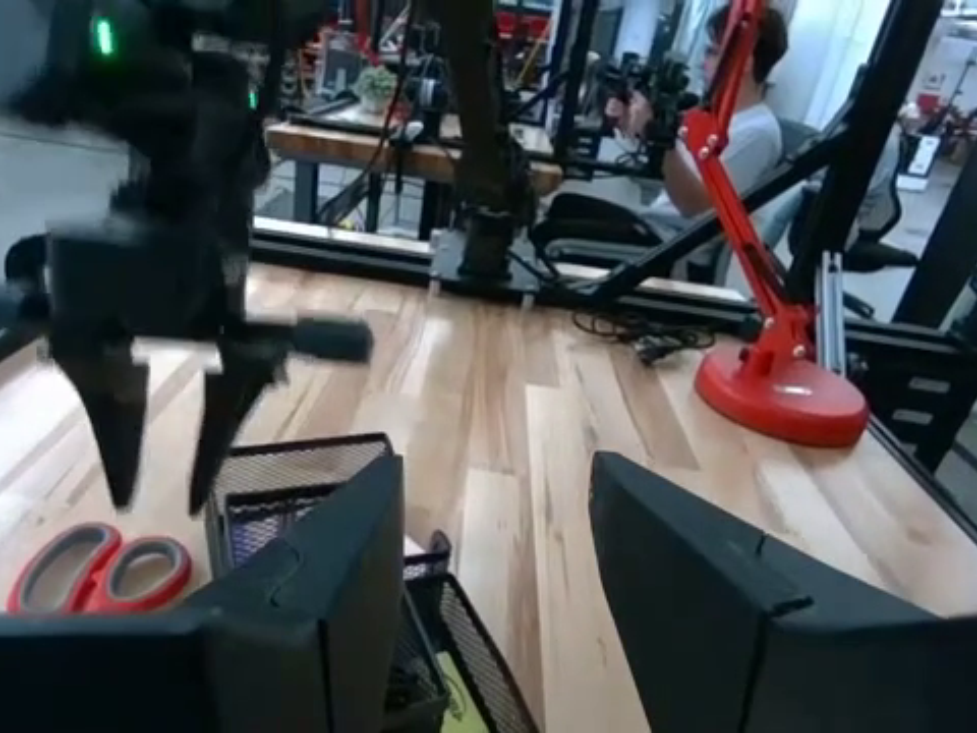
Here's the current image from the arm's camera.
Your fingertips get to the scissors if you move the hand 19.2 cm left, 15.2 cm down and 17.4 cm forward.
